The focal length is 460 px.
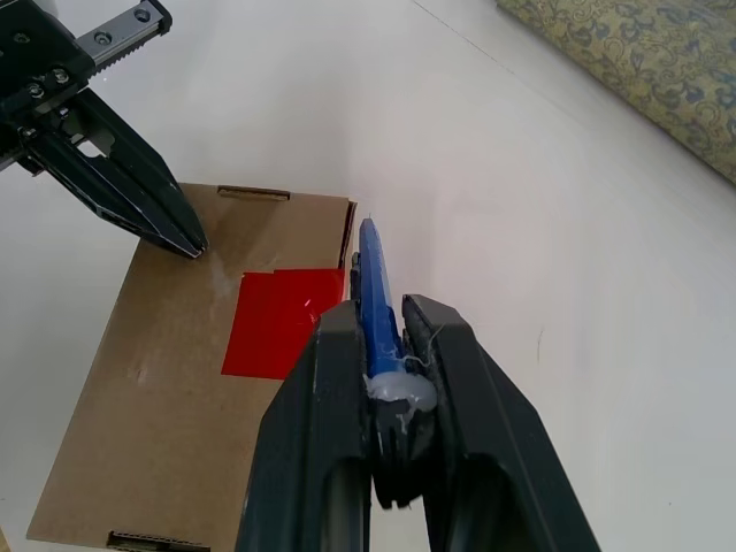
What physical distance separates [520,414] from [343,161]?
25.2 centimetres

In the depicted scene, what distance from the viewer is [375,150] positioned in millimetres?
298

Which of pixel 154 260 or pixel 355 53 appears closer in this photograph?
pixel 154 260

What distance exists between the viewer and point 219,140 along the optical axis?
0.30 metres

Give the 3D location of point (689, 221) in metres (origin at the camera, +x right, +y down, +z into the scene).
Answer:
(0.202, -0.033, 0.274)

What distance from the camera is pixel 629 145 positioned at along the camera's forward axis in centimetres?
30.1

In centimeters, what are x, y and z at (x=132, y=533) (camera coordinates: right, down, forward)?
(-7.3, 8.4, 14.5)

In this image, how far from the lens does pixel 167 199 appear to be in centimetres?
18.2

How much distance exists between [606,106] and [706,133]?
0.07m

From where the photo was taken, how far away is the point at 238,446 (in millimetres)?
160

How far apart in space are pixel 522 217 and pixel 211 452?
0.21 m

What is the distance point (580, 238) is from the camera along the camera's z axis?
0.27 meters

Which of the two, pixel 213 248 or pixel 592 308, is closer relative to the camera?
pixel 213 248

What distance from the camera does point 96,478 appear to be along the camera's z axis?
15.3 cm

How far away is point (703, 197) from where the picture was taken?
0.28 meters

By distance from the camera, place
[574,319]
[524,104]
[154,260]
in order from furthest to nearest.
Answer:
[524,104]
[574,319]
[154,260]

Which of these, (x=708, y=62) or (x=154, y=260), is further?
(x=708, y=62)

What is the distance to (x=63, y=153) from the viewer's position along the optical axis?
0.17m

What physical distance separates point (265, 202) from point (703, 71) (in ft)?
0.90

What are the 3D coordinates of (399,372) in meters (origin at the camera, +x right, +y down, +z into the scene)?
(0.006, 0.015, 0.072)

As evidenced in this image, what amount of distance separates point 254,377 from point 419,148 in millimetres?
194

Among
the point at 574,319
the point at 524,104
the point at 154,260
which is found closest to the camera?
the point at 154,260
